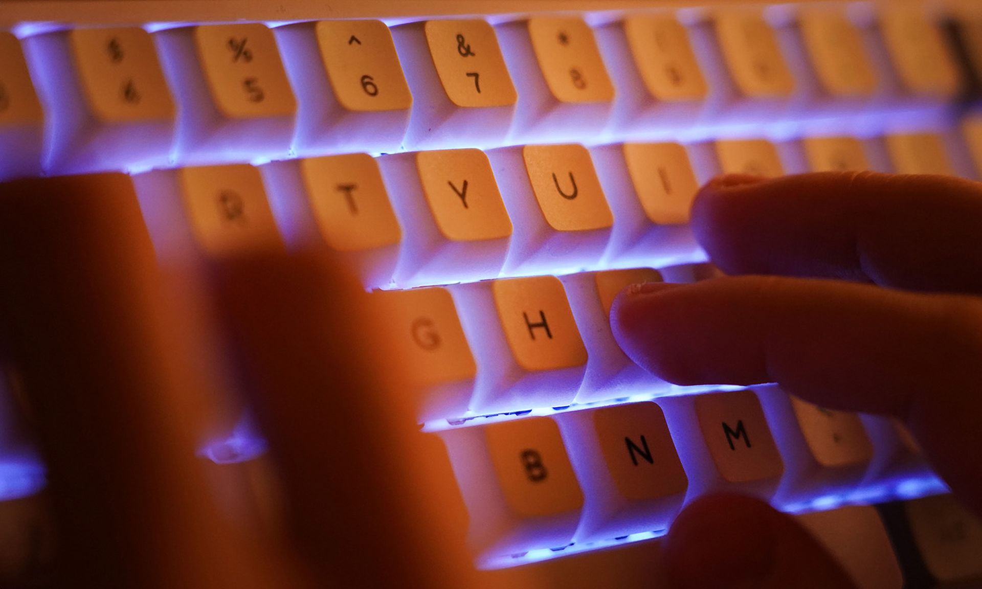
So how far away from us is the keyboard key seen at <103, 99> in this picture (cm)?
The distance between the lens and the keyboard key seen at <103, 99> is 12.7 cm.
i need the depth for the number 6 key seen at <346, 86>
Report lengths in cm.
The number 6 key seen at <346, 86> is at a depth of 13.8 cm.
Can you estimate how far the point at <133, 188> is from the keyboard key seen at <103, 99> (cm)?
As the crow flies, the keyboard key seen at <103, 99> to the point at <133, 188> is 1.2 cm.
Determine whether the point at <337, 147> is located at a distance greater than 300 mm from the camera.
No
